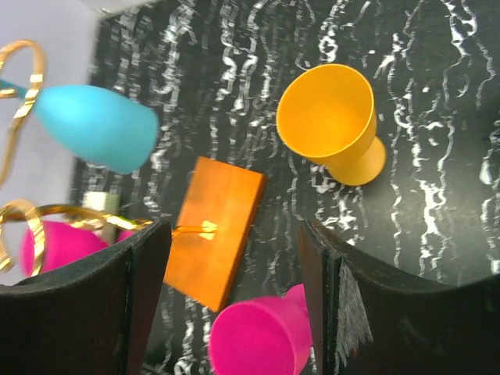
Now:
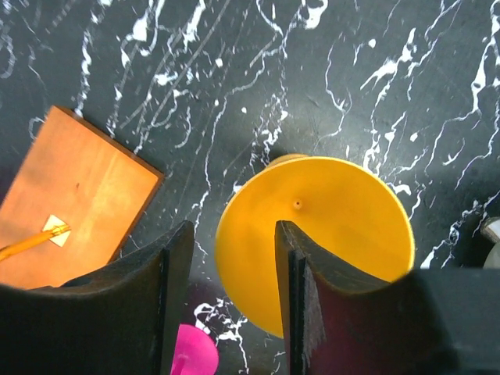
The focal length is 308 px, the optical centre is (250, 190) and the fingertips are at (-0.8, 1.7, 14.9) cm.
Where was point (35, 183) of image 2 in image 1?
[193, 203]
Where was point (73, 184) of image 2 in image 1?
[214, 196]
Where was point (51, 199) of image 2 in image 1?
[202, 209]
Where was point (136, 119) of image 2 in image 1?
[243, 150]
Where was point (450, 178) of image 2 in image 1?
[469, 104]
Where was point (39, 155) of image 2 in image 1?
[194, 187]
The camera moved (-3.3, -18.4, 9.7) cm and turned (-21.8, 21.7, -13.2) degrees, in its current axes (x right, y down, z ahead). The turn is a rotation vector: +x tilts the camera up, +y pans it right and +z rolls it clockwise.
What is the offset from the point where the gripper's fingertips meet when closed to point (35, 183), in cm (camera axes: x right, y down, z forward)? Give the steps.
Match in image 1: (193, 203)
Lens distortion: small
Corrected for the turn = (193, 203) rotated by (21.8, -21.7, 13.2) degrees = (59, 39)
Shift in y = 39 − 183 = -144 px
Pixels from centre = 39 − 190 = -151 px
Depth = (focal length × move down − pixels from centre × move ahead) ÷ shift = (308 × (-18.4) − (-151) × 9.7) ÷ (-144) = (-5667.2 − (-1464.7)) ÷ (-144) = -4202.5 ÷ (-144) = 29.2 cm
Right of the camera ≈ -20.7 cm
Down from the camera ≈ -0.6 cm
From the fingertips = (right, down, depth) − fingertips = (-20.7, -0.6, 29.2) − (-0.8, 1.7, 14.9) = (-19.9, -2.3, 14.3) cm
Between the fingers? no
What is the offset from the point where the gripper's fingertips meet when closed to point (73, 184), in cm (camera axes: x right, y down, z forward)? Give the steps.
Match in image 1: (214, 196)
Lens distortion: small
Corrected for the turn = (214, 196) rotated by (21.8, -21.7, 13.2) degrees = (90, 39)
Shift in y = 39 − 184 = -145 px
Pixels from centre = 39 − 190 = -151 px
Depth = (focal length × move down − pixels from centre × move ahead) ÷ shift = (308 × (-18.4) − (-151) × 9.7) ÷ (-145) = (-5667.2 − (-1464.7)) ÷ (-145) = -4202.5 ÷ (-145) = 29.0 cm
Right of the camera ≈ -16.9 cm
Down from the camera ≈ -0.5 cm
From the fingertips = (right, down, depth) − fingertips = (-16.9, -0.5, 29.0) − (-0.8, 1.7, 14.9) = (-16.1, -2.2, 14.1) cm
Between the fingers? no
